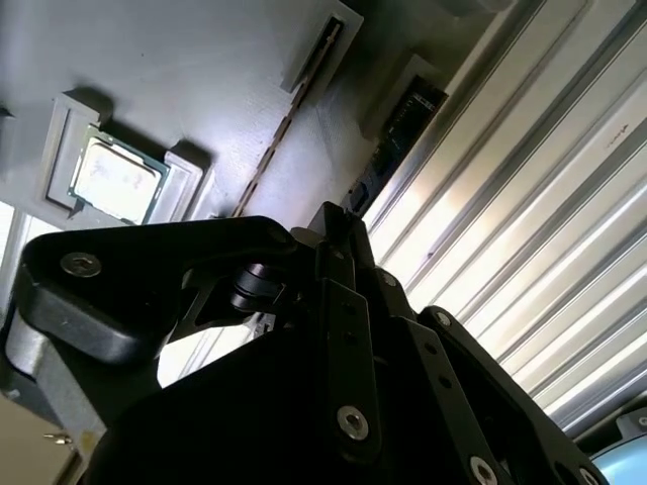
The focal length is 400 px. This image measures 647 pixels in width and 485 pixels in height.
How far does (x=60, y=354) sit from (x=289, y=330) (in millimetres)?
43

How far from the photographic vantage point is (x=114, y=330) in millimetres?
67

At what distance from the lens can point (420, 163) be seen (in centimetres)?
18.8

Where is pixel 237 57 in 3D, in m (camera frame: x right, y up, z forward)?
(-0.035, 0.075, 0.160)

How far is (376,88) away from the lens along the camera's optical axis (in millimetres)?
165

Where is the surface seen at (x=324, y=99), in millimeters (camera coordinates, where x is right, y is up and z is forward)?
(0, 59, 166)

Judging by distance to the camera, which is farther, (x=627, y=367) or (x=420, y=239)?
(x=627, y=367)

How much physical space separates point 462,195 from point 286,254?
11.6cm

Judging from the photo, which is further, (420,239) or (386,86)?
(420,239)

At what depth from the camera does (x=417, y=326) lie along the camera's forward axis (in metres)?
0.096

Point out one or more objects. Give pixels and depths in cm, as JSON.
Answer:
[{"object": "ram", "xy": [288, 125], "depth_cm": 17.2}]

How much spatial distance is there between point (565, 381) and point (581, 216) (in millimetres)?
118

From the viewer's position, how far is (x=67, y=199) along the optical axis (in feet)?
0.601

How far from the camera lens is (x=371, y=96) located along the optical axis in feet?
0.547

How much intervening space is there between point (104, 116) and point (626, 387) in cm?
33.3

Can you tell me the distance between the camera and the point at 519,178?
190 millimetres

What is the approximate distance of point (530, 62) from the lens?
0.166 meters

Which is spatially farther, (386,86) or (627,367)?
(627,367)
